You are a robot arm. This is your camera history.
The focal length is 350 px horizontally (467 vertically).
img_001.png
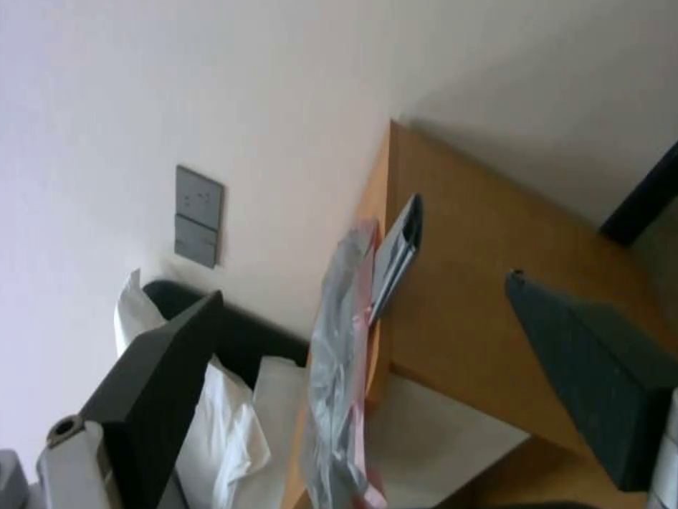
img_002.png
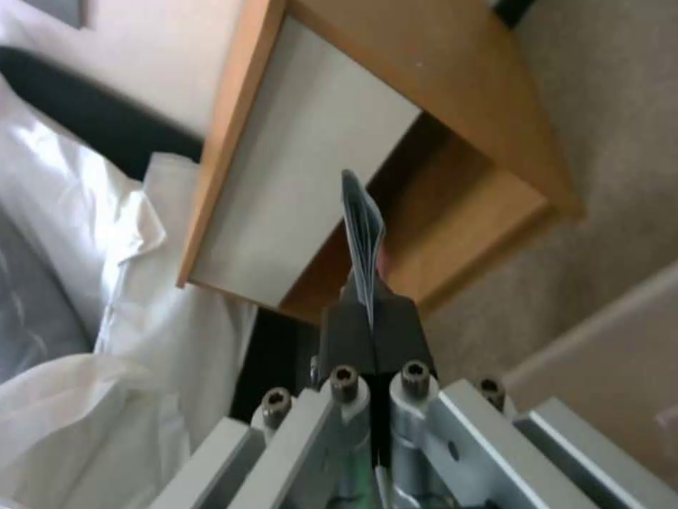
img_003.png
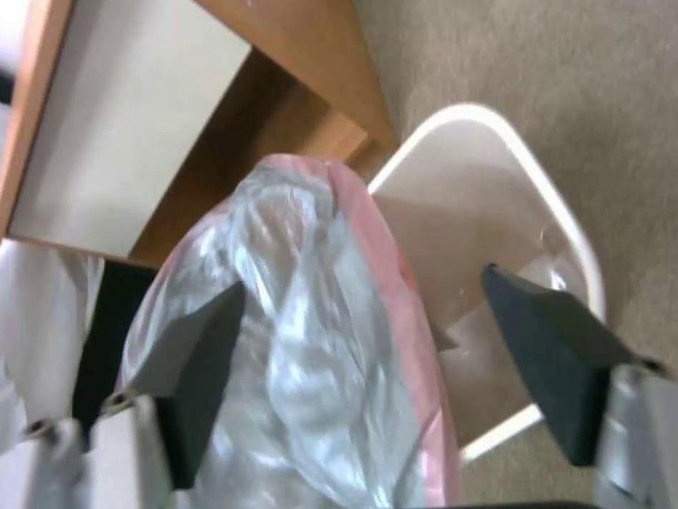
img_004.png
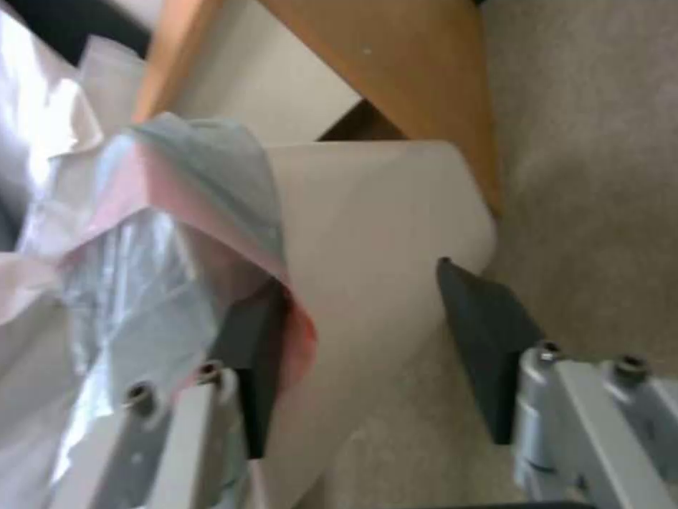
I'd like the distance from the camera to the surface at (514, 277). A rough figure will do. 0.48 m.
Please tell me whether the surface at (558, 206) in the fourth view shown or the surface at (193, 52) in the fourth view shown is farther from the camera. The surface at (558, 206) in the fourth view shown.
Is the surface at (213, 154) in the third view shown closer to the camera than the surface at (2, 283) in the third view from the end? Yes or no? No.
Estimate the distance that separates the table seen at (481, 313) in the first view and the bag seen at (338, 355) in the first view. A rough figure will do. 0.16 m.
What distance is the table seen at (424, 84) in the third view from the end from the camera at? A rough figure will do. 0.34 m.
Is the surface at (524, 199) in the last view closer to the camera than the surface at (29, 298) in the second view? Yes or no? Yes.
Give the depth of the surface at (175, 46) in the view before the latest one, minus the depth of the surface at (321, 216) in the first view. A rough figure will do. -0.30 m.
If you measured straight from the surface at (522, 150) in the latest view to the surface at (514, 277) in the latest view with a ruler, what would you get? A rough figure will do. 0.15 m.
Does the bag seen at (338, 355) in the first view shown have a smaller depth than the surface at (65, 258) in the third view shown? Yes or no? Yes.
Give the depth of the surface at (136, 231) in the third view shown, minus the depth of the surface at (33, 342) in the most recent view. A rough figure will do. 0.10 m.
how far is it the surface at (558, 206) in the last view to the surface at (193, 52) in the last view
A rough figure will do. 0.45 m.
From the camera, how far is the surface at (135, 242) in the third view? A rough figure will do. 0.55 m.
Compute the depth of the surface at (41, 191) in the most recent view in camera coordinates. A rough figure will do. 0.55 m.
